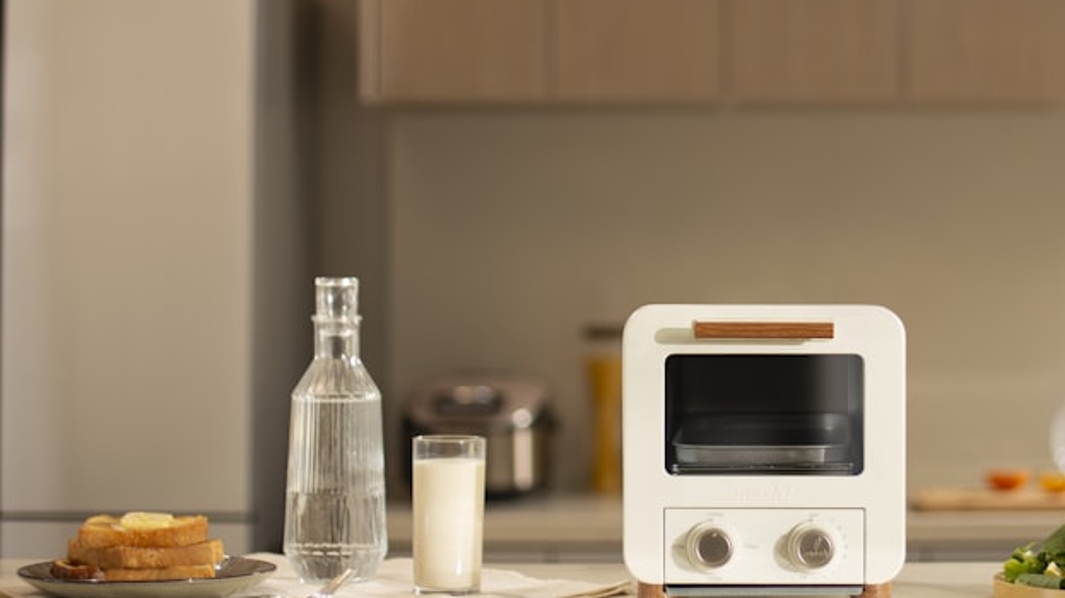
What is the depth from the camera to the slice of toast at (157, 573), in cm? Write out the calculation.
Edge pixels: (101, 576), (216, 571)
Real span across the line of sight ~ 11.3 cm
Apparent span = sqrt((216 - 101)**2 + (576 - 571)**2) = 115 px
Focal length ~ 1750 px
Depth = focal length * real span / apparent span = 1750 * 11.3 / 115 = 172.0 cm
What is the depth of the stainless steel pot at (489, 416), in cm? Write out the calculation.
Edge pixels: (402, 438), (556, 438)
Real span across the line of sight ~ 29.0 cm
Apparent span = 556 - 402 = 154 px
Depth = focal length * real span / apparent span = 1750 * 29.0 / 154 = 329.5 cm
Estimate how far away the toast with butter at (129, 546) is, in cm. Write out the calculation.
Edge pixels: (54, 563), (222, 563)
Real span across the line of sight ~ 16.5 cm
Apparent span = 222 - 54 = 168 px
Depth = focal length * real span / apparent span = 1750 * 16.5 / 168 = 171.9 cm
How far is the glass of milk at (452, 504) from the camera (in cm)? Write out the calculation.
Edge pixels: (449, 434), (445, 593)
Real span across the line of sight ~ 16.0 cm
Apparent span = sqrt((449 - 445)**2 + (593 - 434)**2) = 159 px
Depth = focal length * real span / apparent span = 1750 * 16.0 / 159 = 176.1 cm
